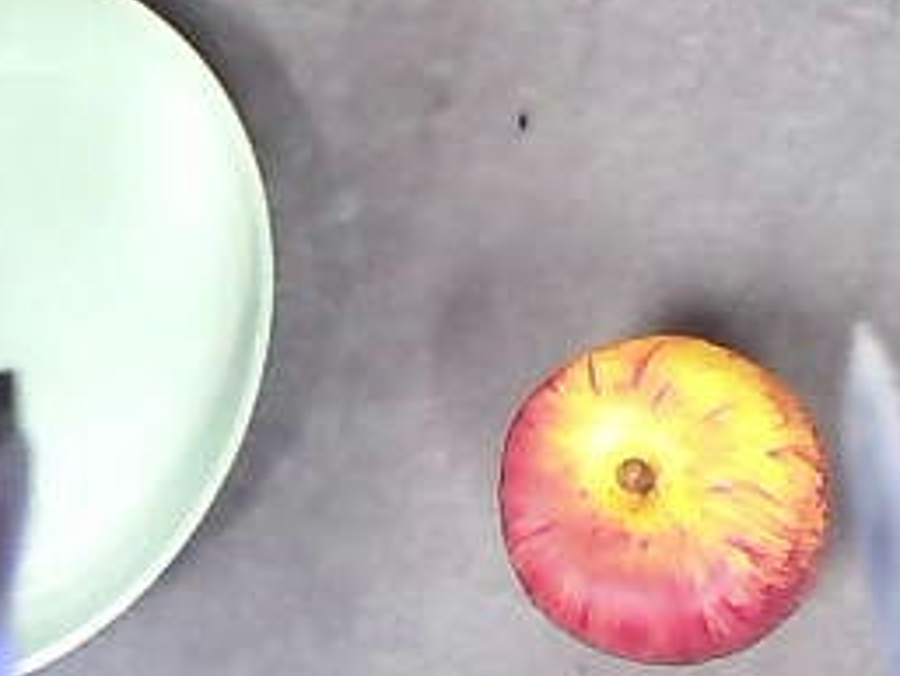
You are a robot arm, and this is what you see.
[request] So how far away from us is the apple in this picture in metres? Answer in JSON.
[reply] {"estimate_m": 0.328}
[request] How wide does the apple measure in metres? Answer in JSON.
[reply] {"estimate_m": 0.070}
